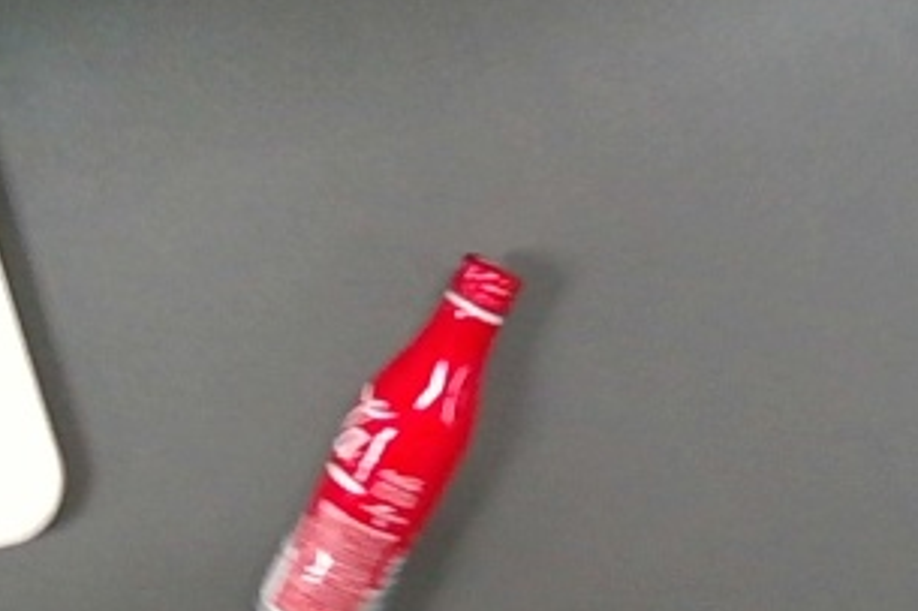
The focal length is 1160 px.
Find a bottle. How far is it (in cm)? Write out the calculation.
Position in the image: (401, 443)
Edges: (345, 428), (446, 480)
Span in pixels = √((446 − 345)² + (480 − 428)²) = 114 px
True span ≈ 4.8 cm
Distance from the camera = focal length × true span ÷ span in pixels = 1160 × 4.8 ÷ 114 = 48.8 cm
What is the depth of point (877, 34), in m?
0.49
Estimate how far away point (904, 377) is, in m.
0.52
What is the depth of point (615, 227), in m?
0.51
